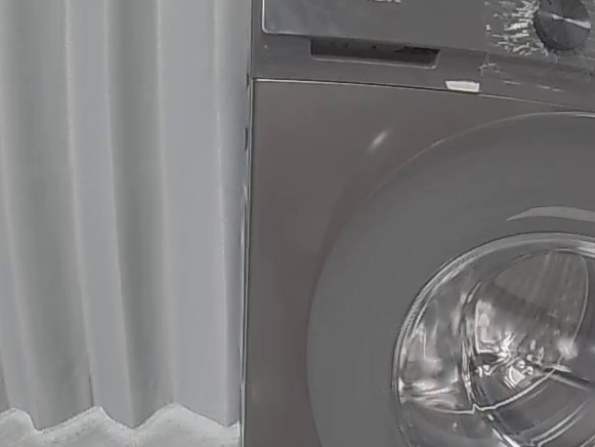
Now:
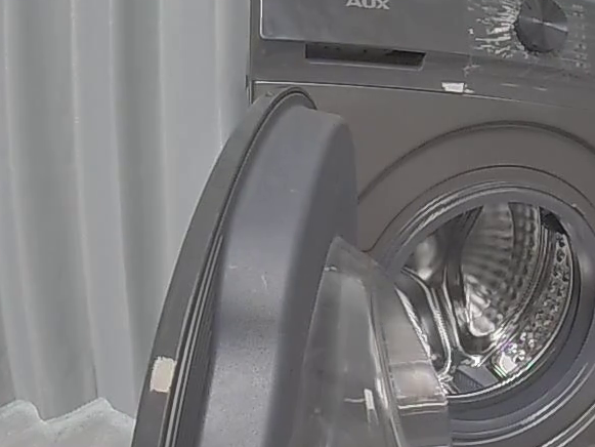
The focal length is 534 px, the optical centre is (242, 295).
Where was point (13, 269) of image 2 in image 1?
[7, 273]
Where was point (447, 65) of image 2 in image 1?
[462, 62]
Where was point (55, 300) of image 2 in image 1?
[50, 306]
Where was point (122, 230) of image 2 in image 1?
[118, 234]
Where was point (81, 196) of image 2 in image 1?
[76, 198]
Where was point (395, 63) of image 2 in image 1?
[407, 60]
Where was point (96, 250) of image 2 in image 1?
[92, 255]
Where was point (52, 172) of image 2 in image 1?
[47, 174]
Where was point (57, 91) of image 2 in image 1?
[52, 90]
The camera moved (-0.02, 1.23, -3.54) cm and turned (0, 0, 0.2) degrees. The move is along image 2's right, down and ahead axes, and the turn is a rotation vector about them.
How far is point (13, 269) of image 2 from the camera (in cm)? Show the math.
In image 1: (7, 273)
Lens distortion: too large to triangulate
Depth by eye ≈ 109.7 cm
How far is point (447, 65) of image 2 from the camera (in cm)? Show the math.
In image 1: (462, 62)
Lens distortion: too large to triangulate
Depth by eye ≈ 49.7 cm
